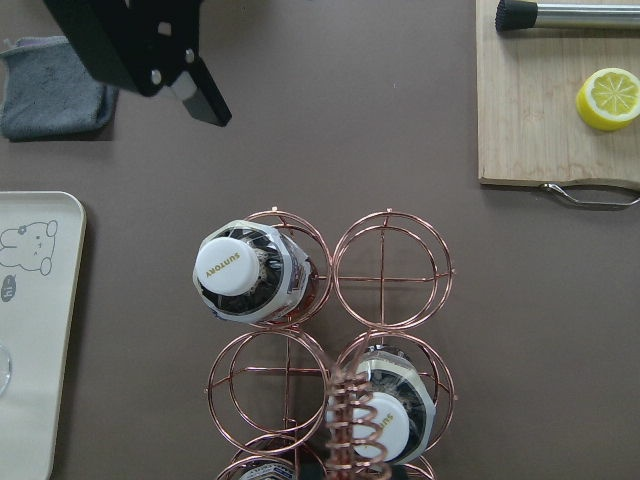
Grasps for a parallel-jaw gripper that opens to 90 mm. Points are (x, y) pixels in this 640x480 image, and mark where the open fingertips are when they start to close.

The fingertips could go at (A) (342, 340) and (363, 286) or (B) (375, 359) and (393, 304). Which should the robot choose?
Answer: B

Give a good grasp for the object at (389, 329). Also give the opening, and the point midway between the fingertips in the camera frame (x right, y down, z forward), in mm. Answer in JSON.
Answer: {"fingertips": [[353, 332], [365, 305]], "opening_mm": 29, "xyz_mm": [38, 74, 450]}

